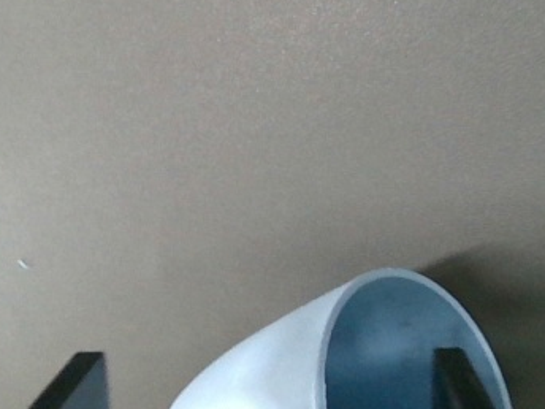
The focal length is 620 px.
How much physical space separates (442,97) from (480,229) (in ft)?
0.136

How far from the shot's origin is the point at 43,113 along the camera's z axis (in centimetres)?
29.4

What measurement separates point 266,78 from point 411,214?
0.068 m

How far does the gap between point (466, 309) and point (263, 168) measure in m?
0.086

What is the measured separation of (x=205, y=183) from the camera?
24.5cm

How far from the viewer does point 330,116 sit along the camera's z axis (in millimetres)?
202

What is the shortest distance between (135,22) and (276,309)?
0.412ft

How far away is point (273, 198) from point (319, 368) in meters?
0.090

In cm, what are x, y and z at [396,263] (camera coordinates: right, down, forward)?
(4.2, 2.0, 20.4)

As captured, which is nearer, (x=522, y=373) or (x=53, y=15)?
(x=522, y=373)

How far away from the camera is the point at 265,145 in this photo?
0.222 metres

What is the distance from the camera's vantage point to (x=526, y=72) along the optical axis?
16.1 centimetres

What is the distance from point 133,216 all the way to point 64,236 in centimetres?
5.6

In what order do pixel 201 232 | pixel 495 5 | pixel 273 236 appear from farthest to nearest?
pixel 201 232
pixel 273 236
pixel 495 5

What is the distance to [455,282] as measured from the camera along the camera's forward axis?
0.193 metres

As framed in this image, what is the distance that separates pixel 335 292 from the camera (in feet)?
0.551

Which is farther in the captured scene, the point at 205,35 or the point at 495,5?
the point at 205,35

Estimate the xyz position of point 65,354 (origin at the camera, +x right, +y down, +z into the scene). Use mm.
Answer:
(-111, 80, 343)

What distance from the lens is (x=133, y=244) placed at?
28.3 centimetres

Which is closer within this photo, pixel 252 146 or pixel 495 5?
pixel 495 5

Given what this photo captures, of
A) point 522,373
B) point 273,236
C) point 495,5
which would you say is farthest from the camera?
point 273,236

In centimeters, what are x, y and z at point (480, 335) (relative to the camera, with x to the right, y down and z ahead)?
(6.3, 4.0, 18.6)

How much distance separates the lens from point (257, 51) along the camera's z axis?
0.211 metres
